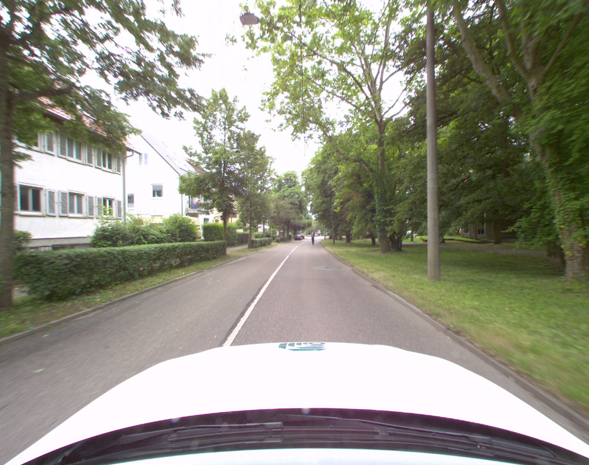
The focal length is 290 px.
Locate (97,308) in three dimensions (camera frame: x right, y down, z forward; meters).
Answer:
(-4.20, 1.60, 6.18)

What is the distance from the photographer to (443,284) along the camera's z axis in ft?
24.4

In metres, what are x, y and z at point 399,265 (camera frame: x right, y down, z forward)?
(4.72, 1.44, 12.77)

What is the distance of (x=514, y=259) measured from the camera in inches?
561

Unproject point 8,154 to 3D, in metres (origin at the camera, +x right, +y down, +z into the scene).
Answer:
(-6.22, -1.68, 6.34)

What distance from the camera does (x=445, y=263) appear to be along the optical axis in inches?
525

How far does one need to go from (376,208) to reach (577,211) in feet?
38.5

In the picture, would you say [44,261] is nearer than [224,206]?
Yes

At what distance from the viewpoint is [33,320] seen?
496 cm

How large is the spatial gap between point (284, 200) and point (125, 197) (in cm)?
4893

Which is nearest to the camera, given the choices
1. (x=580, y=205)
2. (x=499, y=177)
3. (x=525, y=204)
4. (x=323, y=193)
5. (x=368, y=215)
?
(x=580, y=205)

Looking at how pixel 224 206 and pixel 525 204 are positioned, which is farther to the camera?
pixel 224 206

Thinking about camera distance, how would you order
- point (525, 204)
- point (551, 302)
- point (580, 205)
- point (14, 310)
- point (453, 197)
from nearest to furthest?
point (14, 310), point (551, 302), point (580, 205), point (525, 204), point (453, 197)

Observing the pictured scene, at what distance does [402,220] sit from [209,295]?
948 cm

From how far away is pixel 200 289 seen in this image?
8214 millimetres

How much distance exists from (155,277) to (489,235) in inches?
1255

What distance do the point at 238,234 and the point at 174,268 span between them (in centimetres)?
2448

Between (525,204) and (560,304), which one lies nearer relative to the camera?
(560,304)

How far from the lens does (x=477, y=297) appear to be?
19.7ft

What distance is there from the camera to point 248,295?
24.1 ft

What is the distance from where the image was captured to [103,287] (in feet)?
25.3

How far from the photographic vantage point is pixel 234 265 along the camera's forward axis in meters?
15.2

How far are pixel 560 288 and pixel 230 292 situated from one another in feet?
26.2
